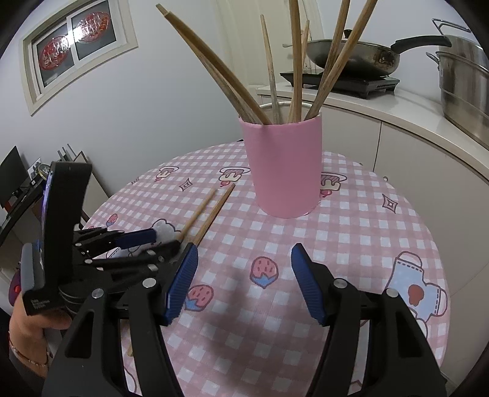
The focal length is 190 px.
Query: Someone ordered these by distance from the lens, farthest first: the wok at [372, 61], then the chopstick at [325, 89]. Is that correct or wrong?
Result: correct
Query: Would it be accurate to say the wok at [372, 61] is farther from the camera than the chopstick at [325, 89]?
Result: yes
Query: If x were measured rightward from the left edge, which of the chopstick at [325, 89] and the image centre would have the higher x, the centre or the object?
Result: the object
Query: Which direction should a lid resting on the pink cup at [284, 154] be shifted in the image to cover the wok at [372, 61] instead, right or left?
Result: right
